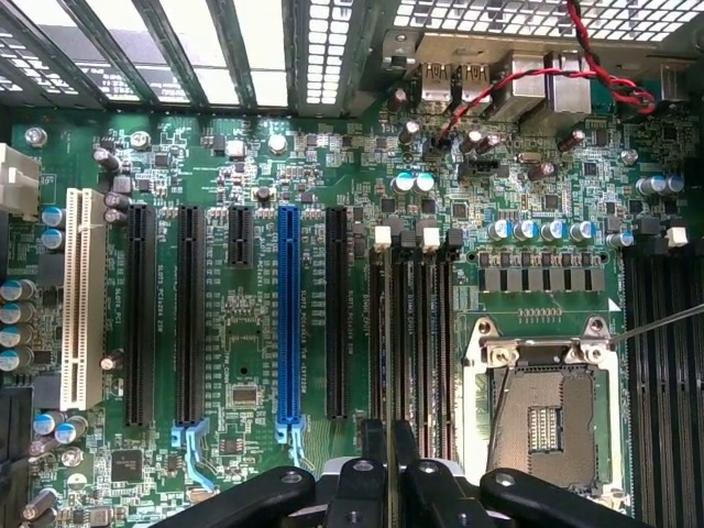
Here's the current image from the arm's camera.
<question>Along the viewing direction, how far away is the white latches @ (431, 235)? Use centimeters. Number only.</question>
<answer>17.9</answer>
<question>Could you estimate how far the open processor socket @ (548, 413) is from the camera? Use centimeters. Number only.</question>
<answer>19.9</answer>
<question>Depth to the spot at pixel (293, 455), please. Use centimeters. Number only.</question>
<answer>17.2</answer>
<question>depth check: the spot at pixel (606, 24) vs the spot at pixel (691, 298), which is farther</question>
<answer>spot at pixel (691, 298)</answer>
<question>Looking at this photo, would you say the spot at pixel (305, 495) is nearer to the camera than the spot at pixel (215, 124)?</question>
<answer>yes</answer>
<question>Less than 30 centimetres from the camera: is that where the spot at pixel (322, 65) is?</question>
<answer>yes</answer>
